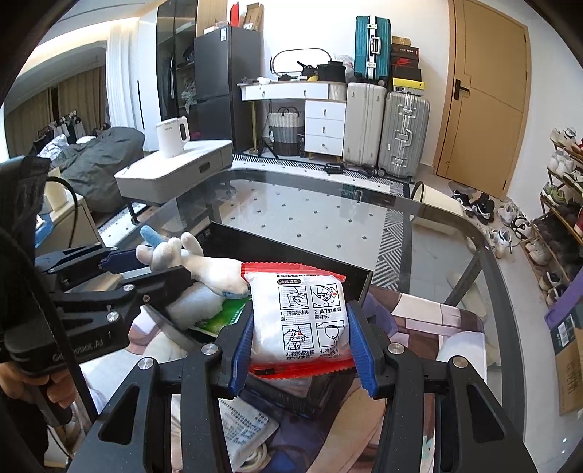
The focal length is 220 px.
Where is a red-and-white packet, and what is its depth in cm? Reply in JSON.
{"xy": [302, 316], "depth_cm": 10.4}
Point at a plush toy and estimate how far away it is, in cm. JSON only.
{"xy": [204, 265], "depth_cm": 15.0}
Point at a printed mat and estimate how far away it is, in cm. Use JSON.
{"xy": [437, 320], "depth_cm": 22.4}
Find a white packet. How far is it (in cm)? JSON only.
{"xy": [244, 429], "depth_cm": 12.1}
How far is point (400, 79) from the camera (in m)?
1.217
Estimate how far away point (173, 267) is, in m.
0.137
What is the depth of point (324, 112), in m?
1.567
